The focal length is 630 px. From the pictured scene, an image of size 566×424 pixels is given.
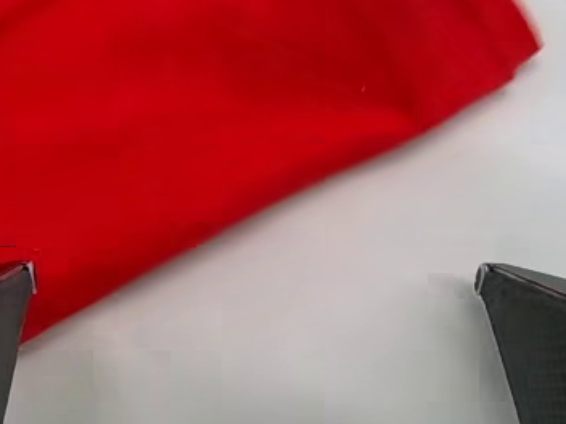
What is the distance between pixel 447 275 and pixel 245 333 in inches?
1.40

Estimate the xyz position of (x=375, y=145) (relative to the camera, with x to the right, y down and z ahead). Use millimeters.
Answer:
(16, -12, 115)

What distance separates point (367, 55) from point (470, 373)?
0.058 meters

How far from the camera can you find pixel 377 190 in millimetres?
115

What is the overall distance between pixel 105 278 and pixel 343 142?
0.156ft

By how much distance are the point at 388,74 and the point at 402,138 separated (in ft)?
0.040

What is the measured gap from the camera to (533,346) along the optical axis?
91 mm

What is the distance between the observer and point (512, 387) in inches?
3.71

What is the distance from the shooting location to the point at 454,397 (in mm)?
102

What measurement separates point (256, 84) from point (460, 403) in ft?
0.212

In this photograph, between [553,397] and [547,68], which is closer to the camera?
[553,397]

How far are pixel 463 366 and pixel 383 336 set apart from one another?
13 mm

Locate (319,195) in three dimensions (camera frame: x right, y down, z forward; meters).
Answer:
(0.006, -0.003, 0.116)

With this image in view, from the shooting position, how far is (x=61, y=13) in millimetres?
129

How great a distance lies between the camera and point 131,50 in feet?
0.399

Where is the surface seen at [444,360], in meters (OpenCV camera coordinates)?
(0.026, 0.024, 0.105)

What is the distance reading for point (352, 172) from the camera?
117 millimetres

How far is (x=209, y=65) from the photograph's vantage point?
0.389ft

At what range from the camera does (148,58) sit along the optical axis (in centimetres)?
12.0

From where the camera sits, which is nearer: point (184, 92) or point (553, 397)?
point (553, 397)
